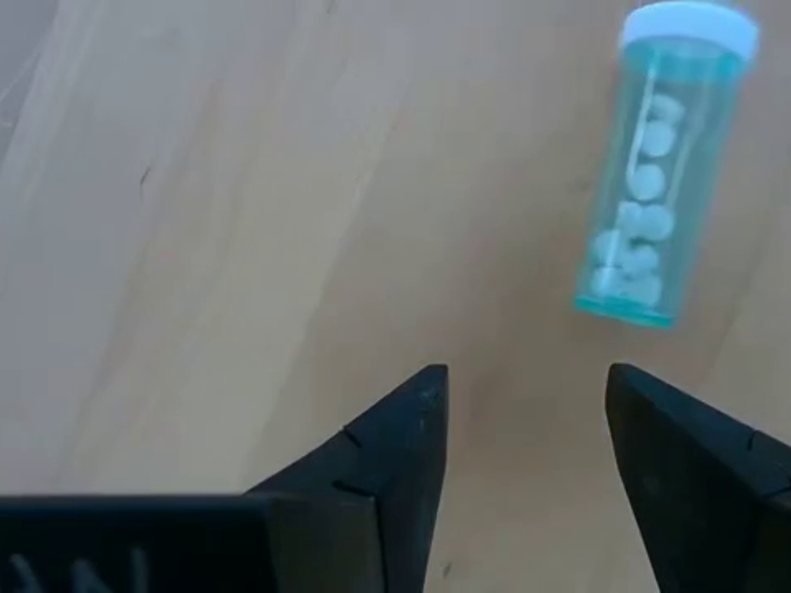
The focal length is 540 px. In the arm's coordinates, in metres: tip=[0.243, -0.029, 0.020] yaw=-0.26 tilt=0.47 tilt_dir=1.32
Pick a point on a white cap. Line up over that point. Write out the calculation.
White cap: at (684, 23)
Where the gripper would land: (515, 391)
Gap right in the image ~ 0.031 m
Gap up in the image ~ 0.073 m
Image right, in the arm's axes = (cos(yaw), sin(yaw)) = (cos(-0.26), sin(-0.26)) = (0.966, -0.257)
Image up, in the arm's axes = (-sin(yaw), cos(yaw)) = (0.257, 0.966)
Move = gap right * image right + gap up * image up = 0.031 * (0.966, -0.257) + 0.073 * (0.257, 0.966) = (0.049, 0.063) m
Target = tip + move = (0.243, -0.029) + (0.049, 0.063) = (0.292, 0.034) m
Distance to move = sqrt(0.049**2 + 0.063**2) = 0.080 m
Lined up before the move (within 0.02 m)? 0.080 >= 0.02, so no
